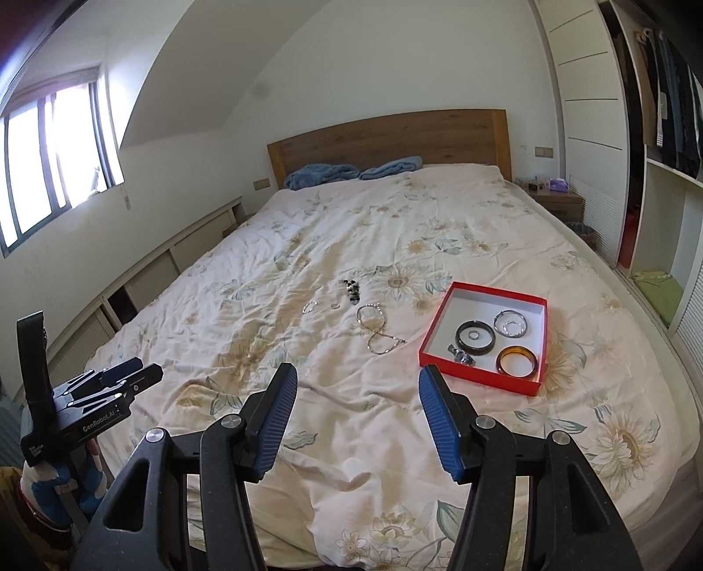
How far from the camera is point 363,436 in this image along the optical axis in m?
0.347

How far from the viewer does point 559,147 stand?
1441 mm

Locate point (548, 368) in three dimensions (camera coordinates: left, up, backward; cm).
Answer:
(-31.4, -11.4, -35.5)

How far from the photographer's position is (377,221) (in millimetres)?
1059

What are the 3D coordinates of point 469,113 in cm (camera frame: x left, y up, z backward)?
(-80.1, 133.1, -148.4)

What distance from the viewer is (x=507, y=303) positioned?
0.497 meters

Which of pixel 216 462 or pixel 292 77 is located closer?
pixel 216 462

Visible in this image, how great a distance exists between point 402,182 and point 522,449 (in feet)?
5.137

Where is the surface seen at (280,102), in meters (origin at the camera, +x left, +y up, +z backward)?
(0.633, 1.603, -1.708)

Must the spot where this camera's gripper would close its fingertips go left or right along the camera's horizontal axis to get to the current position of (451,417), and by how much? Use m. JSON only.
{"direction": "right", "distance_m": 0.028}

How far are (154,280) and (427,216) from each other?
1.705m

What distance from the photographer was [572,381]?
318mm

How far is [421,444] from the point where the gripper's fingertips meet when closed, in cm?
25.0

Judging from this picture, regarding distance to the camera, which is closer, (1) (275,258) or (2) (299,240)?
(1) (275,258)

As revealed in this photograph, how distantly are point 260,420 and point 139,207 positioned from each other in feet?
6.211

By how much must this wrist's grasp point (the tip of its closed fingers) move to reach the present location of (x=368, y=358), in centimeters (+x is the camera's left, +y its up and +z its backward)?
(-1.8, -7.0, -35.2)

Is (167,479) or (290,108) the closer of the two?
(167,479)

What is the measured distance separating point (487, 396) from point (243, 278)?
83.4 cm

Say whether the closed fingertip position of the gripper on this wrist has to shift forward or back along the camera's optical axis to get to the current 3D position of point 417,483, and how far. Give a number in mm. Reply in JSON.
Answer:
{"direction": "forward", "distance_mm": 132}

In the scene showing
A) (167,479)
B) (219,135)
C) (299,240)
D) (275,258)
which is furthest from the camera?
(219,135)

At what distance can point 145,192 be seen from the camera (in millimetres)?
1259

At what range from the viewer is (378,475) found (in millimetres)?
281

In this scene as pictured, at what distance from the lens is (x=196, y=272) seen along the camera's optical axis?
3.520 feet

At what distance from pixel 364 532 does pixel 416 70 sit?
90.73 inches

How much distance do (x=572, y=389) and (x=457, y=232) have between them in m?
0.642

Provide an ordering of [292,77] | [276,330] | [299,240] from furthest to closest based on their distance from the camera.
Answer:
[292,77] → [299,240] → [276,330]

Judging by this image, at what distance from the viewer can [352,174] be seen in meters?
1.698
